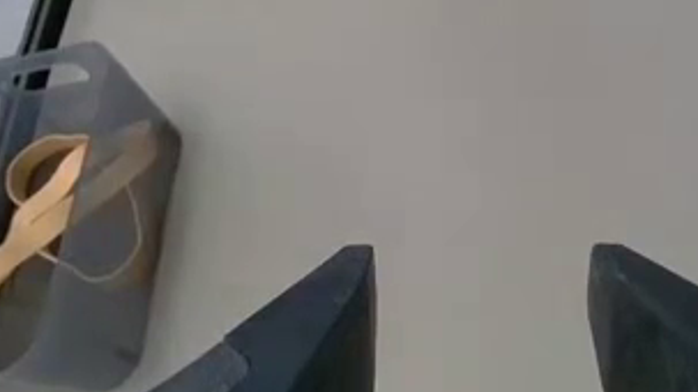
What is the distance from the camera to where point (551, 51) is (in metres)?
0.413

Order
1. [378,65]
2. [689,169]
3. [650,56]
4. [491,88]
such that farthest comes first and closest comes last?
[378,65] > [491,88] > [650,56] > [689,169]

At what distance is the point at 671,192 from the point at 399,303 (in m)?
0.147

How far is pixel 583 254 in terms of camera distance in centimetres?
35.9

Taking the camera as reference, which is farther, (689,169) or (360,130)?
(360,130)

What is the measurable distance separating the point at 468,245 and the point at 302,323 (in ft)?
1.030

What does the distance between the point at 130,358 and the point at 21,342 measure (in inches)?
3.36

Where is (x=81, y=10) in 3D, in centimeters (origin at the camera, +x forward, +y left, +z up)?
(60.2, 21.0, 14.8)

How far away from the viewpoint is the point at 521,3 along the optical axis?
0.435 metres

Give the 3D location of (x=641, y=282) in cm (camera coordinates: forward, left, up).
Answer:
(8.9, -3.6, -1.1)

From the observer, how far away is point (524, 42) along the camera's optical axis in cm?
42.3

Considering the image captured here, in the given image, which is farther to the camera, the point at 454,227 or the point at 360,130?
the point at 360,130

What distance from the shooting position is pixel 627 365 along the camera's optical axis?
89 millimetres

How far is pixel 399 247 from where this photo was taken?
403 mm

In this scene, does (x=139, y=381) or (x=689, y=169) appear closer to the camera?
(x=689, y=169)

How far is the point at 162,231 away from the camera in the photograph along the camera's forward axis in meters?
0.474

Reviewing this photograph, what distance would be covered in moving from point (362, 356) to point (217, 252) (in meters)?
0.366

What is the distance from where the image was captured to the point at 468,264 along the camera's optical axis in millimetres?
383

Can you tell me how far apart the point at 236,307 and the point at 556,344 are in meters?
0.180

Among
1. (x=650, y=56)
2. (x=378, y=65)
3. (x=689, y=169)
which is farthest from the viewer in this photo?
(x=378, y=65)

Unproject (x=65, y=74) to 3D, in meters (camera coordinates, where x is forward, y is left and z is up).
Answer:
(0.572, 0.211, 0.091)

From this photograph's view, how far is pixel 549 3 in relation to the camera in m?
0.426

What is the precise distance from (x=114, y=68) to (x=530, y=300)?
27.2 centimetres
